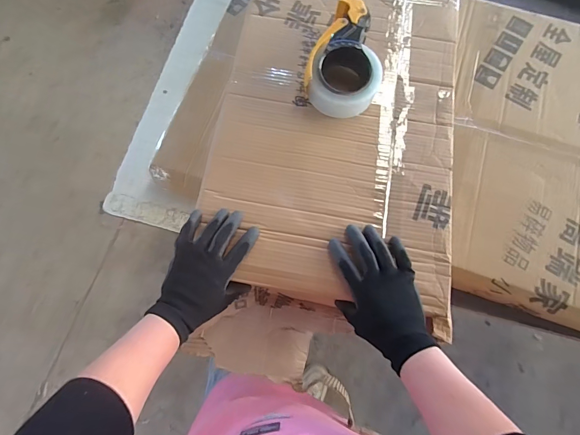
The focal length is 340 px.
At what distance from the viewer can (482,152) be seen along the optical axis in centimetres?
59.4

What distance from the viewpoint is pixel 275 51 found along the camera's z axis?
557 millimetres

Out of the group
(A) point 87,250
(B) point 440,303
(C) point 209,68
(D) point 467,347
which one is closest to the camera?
(B) point 440,303

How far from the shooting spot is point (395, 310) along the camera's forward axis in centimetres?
44.4

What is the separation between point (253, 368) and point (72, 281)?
105.6 centimetres

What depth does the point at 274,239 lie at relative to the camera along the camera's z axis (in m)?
0.486

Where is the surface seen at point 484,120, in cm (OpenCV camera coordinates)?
(35.3, -17.9, 61.8)

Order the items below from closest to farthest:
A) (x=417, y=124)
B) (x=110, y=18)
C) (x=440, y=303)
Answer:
(x=440, y=303), (x=417, y=124), (x=110, y=18)

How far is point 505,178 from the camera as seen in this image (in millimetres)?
578

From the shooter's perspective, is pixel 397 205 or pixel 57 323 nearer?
pixel 397 205

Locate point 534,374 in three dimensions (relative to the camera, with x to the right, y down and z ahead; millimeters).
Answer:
(827, 524, 1232)

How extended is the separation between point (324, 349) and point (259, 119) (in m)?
0.954

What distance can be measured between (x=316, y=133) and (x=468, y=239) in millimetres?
296

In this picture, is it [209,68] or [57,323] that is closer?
[209,68]

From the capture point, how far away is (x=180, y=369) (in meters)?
1.239

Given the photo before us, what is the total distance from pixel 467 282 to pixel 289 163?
0.342 m

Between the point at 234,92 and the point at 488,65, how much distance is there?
49.4 cm

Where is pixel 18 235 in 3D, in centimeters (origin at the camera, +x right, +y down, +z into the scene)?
(-106.4, 6.7, 129.8)

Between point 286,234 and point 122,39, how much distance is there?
151.2 centimetres

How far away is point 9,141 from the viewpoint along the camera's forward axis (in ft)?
4.508

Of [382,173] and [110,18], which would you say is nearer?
[382,173]

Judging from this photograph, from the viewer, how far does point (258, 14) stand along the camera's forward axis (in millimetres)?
577

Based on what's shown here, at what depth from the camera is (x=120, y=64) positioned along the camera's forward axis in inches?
58.62
